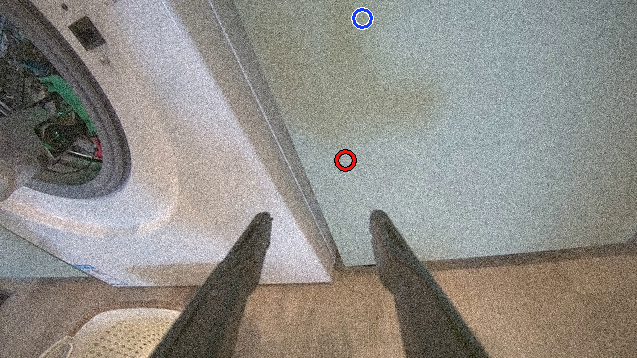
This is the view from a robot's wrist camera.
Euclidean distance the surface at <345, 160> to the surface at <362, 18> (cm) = 13
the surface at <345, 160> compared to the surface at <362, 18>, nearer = surface at <362, 18>
